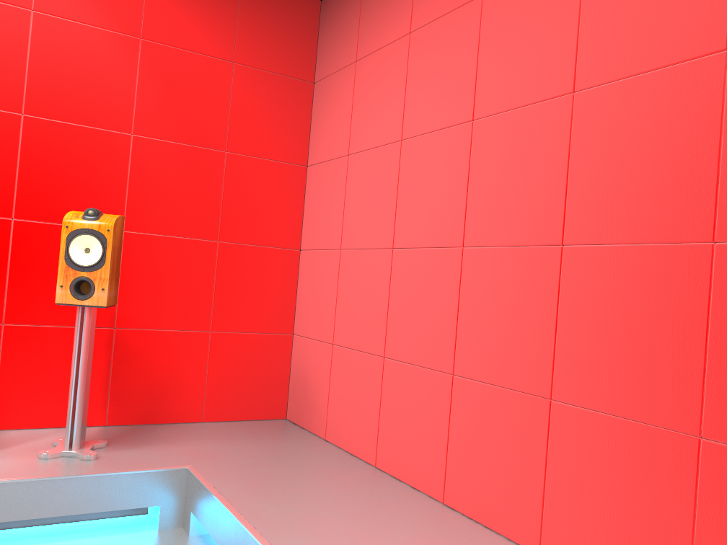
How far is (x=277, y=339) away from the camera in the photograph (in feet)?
12.2

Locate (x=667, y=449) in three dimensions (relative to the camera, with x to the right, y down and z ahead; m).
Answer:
(0.81, 0.47, 1.70)

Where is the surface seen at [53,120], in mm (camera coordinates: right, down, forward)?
(-1504, -740, 3106)

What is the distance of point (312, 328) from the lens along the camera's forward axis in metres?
3.57

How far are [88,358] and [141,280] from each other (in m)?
0.66

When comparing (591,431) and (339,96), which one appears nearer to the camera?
(591,431)

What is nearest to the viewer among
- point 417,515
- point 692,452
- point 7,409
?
point 692,452

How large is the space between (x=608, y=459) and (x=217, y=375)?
7.46 feet

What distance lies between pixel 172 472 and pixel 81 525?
42 cm

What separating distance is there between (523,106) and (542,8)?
339mm

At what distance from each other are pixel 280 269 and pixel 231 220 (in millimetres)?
401

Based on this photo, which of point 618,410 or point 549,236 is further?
point 549,236

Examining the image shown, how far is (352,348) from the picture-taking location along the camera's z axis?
3.17 meters

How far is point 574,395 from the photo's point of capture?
1.98m

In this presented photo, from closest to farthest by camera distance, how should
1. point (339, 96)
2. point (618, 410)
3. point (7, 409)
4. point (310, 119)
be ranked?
point (618, 410)
point (7, 409)
point (339, 96)
point (310, 119)

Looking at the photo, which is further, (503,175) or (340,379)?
(340,379)

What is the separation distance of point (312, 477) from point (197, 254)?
56.1 inches

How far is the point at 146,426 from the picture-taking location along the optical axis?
332 centimetres

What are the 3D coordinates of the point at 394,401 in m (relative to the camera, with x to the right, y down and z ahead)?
(0.14, 0.57, 2.82)

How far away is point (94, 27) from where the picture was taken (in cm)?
319

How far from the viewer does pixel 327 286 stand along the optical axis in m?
3.46

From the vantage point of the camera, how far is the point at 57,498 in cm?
243

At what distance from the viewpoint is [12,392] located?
304 centimetres
